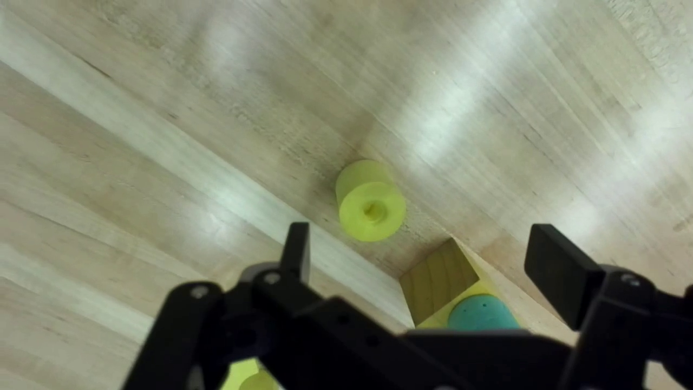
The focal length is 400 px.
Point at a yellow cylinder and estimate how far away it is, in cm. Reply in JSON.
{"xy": [371, 205], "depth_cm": 22.7}
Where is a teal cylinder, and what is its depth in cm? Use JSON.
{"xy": [479, 313], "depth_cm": 22.3}
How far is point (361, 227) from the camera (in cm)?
22.4
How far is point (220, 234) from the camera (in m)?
0.261
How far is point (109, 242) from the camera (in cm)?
25.6
